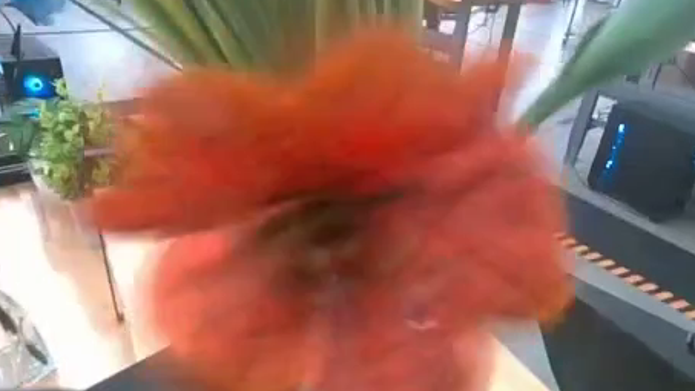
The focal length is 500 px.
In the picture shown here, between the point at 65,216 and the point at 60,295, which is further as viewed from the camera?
the point at 65,216

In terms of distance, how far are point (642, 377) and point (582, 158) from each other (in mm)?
3352

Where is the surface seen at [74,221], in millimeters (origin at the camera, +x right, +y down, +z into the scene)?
(-322, 31, 607)

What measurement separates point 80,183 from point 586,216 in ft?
8.314

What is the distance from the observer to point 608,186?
277.0 centimetres

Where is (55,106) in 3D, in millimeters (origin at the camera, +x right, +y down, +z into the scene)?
(-314, -96, 560)

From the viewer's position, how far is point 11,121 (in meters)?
0.593

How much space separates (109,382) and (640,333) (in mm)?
75

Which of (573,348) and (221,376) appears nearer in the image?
(221,376)

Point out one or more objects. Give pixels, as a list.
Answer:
- big orange bloom [333, 232]

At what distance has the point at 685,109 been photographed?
253.3 centimetres

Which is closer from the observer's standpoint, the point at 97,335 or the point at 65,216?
the point at 97,335

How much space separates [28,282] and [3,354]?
13.9 cm

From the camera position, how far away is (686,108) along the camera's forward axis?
100.31 inches

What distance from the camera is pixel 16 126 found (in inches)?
23.35

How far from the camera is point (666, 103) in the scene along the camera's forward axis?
8.494ft

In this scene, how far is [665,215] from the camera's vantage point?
2.542 metres

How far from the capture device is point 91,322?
0.486m
